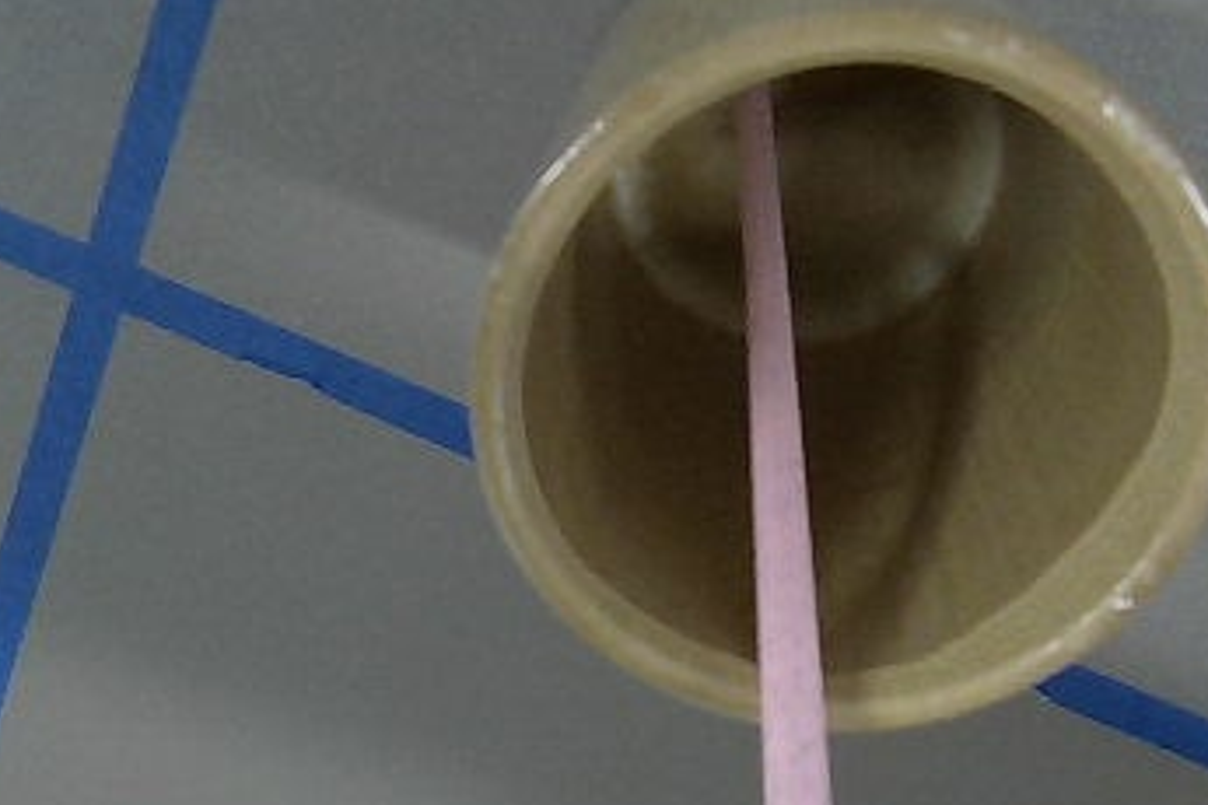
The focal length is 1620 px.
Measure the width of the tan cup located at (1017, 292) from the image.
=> 7.9 cm
